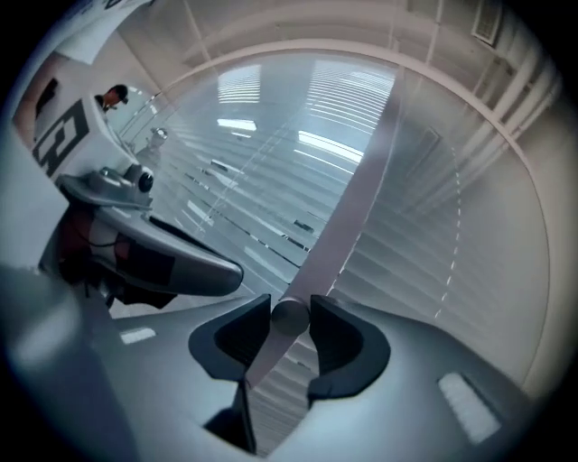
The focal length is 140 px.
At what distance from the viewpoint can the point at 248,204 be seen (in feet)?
0.601

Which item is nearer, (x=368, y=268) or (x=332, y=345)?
(x=332, y=345)

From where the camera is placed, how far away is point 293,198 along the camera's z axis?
17.7cm

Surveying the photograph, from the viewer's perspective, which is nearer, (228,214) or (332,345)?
(332,345)

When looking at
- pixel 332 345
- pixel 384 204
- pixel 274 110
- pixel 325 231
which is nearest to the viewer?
pixel 332 345

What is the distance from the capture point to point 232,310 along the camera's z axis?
0.210ft

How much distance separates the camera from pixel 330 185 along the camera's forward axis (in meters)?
0.176

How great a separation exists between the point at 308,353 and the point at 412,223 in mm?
202

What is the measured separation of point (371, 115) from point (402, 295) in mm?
323

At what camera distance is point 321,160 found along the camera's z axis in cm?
19.1

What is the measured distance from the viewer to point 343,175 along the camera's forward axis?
178 mm

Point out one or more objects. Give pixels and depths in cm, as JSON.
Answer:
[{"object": "rod", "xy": [289, 317], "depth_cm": 9.2}]

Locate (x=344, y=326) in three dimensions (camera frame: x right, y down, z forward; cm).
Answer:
(2.9, 5.2, 6.0)

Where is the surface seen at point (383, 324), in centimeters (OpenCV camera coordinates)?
(4.6, 4.8, 5.1)

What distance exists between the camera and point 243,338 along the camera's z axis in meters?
0.064

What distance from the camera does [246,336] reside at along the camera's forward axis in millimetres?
67

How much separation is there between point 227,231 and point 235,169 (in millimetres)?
108

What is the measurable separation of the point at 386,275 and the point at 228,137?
0.357 meters
